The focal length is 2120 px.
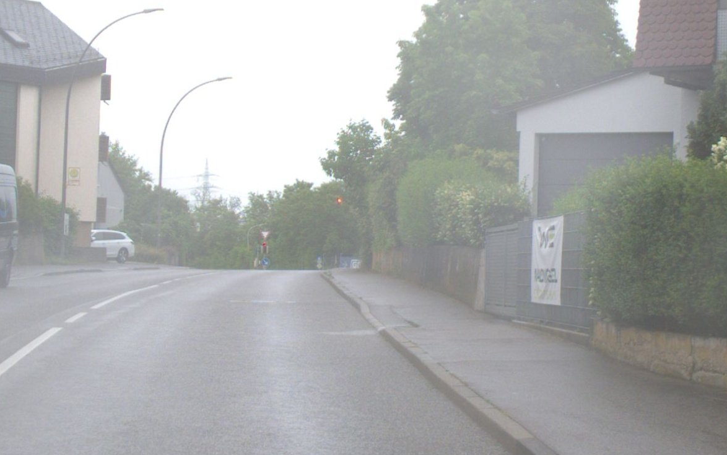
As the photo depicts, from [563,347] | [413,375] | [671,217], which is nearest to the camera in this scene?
[671,217]

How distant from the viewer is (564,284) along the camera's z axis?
2457cm

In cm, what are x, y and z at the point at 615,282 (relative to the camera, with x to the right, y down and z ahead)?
(234, 51, 1975)

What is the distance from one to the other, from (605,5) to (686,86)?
2908 centimetres

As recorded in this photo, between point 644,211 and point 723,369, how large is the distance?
6.85 feet

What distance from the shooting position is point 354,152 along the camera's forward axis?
238 feet

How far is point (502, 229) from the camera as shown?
107 ft

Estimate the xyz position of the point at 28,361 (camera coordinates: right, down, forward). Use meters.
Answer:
(-3.32, 1.32, 20.97)

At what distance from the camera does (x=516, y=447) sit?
13.7 metres

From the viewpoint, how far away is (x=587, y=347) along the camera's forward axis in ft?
73.8

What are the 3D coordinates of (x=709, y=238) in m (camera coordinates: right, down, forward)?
(2.78, 0.09, 17.20)

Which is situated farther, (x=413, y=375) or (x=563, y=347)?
(x=563, y=347)

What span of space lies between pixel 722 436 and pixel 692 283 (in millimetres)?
3513

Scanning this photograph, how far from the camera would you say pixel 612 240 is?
20298 mm

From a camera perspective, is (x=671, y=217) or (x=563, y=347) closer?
(x=671, y=217)

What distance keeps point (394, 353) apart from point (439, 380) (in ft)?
13.4

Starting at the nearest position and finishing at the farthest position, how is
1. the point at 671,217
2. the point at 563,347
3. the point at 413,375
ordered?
the point at 671,217 → the point at 413,375 → the point at 563,347

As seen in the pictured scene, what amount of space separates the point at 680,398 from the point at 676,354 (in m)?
1.43

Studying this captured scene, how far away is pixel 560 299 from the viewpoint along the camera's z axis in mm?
24979

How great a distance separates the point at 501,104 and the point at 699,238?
29.3m

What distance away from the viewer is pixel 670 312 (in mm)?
17919

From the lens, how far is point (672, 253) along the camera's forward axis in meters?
18.0
